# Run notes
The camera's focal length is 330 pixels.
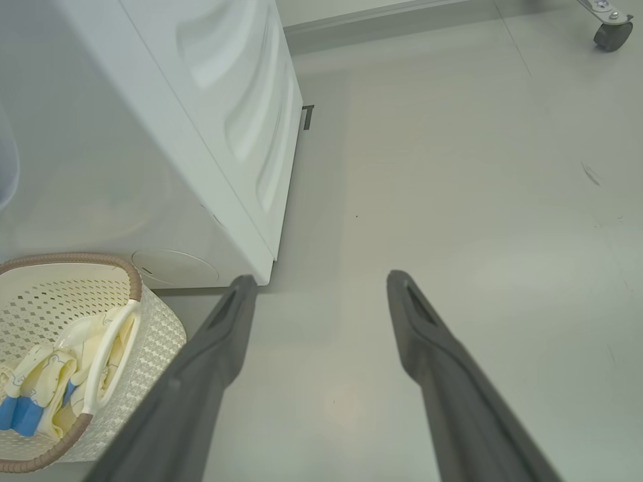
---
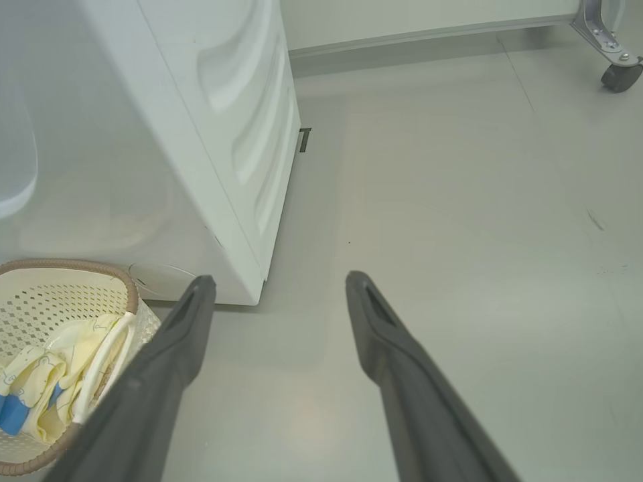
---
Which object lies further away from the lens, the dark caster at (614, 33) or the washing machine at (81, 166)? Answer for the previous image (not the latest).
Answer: The dark caster, I'd say.
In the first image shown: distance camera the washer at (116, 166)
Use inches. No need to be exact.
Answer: The washer at (116, 166) sits about 11 inches away.
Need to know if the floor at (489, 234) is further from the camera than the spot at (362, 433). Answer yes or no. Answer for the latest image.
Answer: yes
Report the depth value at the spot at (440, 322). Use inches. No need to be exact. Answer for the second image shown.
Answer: The depth is 18 inches.
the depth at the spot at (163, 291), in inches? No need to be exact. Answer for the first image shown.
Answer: I'd estimate 21 inches.
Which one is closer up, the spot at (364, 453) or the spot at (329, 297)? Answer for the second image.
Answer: The spot at (364, 453).
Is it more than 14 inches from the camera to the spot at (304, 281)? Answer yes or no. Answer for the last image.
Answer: yes
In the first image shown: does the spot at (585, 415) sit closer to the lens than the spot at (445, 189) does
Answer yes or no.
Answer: yes
